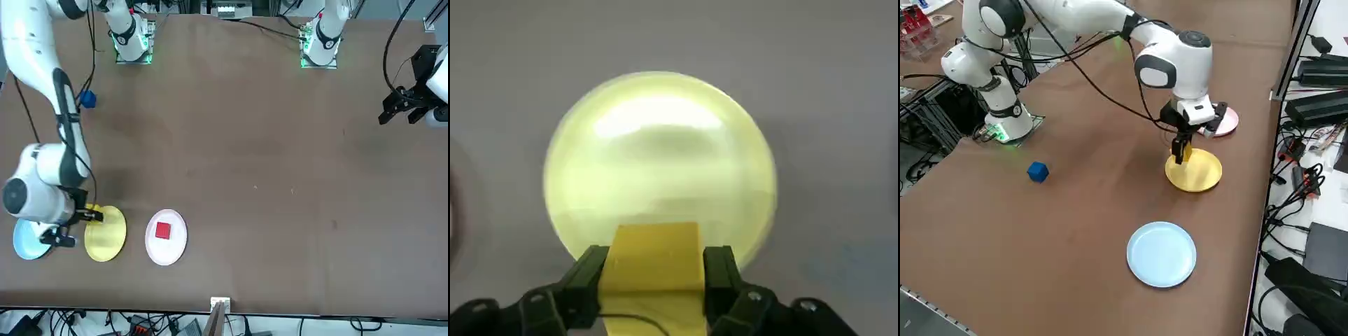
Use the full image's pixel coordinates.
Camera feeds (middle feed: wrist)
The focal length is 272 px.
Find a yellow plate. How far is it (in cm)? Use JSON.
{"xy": [660, 161], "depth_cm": 23.2}
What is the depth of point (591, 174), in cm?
23.2
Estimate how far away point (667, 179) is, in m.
0.23
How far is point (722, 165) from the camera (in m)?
0.23
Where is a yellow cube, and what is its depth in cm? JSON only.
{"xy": [654, 267], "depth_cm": 12.1}
